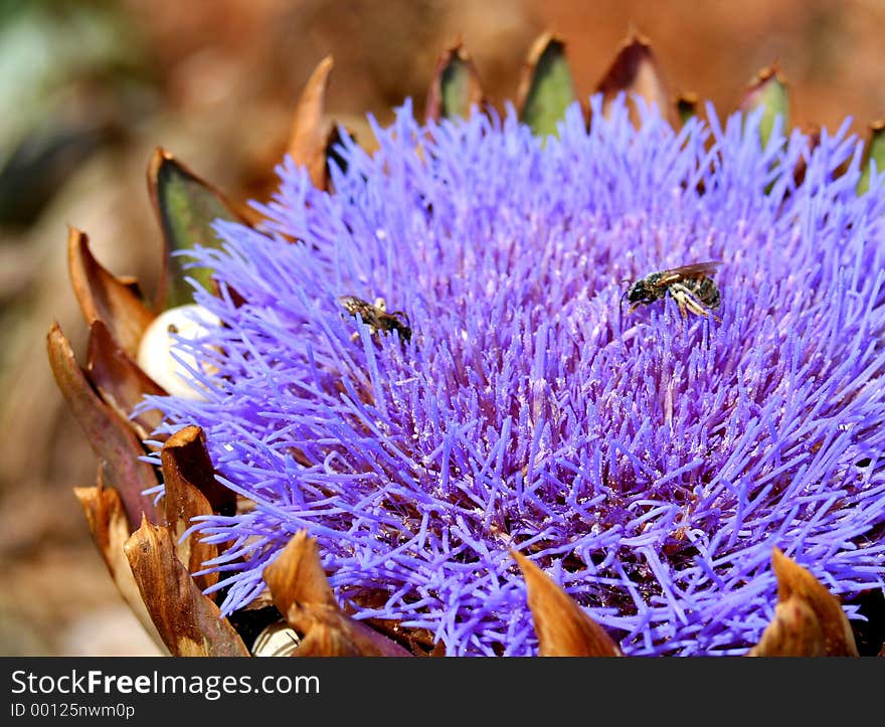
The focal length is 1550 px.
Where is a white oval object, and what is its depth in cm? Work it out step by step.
Location: (165, 344)
Edge pixels: (166, 390), (184, 306)
Apparent size = sqrt((184 - 166)^2 + (390 - 306)^2) = 86 px
Real size: about 1.0 cm
Depth = focal length * real size / apparent size = 1550 * 1.0 / 86 = 18.0 cm
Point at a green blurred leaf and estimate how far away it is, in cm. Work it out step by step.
Location: (184, 225)
Edge pixels: (170, 155), (186, 304)
Apparent size = sqrt((186 - 170)^2 + (304 - 155)^2) = 150 px
Real size: about 1.9 cm
Depth = focal length * real size / apparent size = 1550 * 1.9 / 150 = 19.6 cm
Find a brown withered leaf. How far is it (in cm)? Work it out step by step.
Location: (105, 433)
Edge pixels: (48, 333), (155, 522)
Apparent size = sqrt((155 - 48)^2 + (522 - 333)^2) = 217 px
Real size: about 2.4 cm
Depth = focal length * real size / apparent size = 1550 * 2.4 / 217 = 17.1 cm
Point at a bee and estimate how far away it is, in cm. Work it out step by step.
Location: (679, 289)
Edge pixels: (621, 297), (716, 287)
Apparent size = sqrt((716 - 621)^2 + (297 - 287)^2) = 96 px
Real size: about 1.0 cm
Depth = focal length * real size / apparent size = 1550 * 1.0 / 96 = 16.1 cm
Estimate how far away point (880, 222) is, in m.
0.18
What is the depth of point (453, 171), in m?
0.20
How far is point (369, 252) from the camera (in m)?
0.18
